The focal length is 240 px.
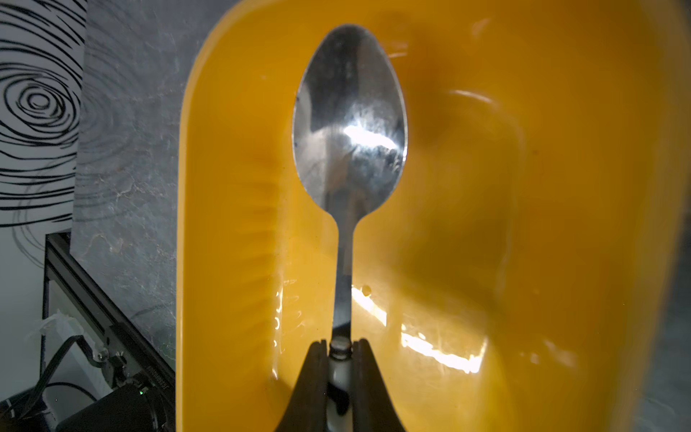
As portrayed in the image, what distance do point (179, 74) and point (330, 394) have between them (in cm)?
26.4

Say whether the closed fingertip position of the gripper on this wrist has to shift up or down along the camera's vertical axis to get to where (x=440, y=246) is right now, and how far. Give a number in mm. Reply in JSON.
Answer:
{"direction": "up", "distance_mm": 35}

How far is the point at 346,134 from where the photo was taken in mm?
80

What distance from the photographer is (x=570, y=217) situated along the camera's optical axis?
0.098 m

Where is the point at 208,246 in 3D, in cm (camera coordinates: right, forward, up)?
(-7.2, 13.3, -1.6)

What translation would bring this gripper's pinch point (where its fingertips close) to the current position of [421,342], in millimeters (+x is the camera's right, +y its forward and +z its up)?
(45, 38, -15)

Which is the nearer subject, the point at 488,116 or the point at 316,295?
the point at 488,116

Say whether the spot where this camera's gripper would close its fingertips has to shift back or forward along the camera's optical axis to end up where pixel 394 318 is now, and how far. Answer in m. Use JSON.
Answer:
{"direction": "forward", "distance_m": 0.044}

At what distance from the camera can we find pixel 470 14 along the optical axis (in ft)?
0.304

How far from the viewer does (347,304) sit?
3.47 inches

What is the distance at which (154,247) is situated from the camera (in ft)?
0.836

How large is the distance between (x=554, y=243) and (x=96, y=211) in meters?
0.448

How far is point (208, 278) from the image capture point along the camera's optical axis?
0.445 feet

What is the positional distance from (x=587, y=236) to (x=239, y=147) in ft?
0.555

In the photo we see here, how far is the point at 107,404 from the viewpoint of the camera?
0.773 feet

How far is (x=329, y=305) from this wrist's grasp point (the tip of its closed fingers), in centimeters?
6.2

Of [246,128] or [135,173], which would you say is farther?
[135,173]

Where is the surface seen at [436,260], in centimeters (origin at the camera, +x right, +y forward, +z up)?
(5.2, 12.7, -2.2)

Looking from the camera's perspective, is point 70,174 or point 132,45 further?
point 70,174

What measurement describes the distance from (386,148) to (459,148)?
0.192ft

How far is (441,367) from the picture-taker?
12.9 cm

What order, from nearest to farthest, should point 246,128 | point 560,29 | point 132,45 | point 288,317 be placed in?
point 560,29 → point 246,128 → point 288,317 → point 132,45

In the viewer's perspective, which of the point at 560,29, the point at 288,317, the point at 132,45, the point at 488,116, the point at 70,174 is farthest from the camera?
the point at 70,174

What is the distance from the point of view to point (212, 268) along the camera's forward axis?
0.449 feet

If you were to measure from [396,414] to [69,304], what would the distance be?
50.8cm

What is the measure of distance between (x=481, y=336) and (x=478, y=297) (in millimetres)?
18

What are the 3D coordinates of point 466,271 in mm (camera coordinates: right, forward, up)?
(64, 121, -26)
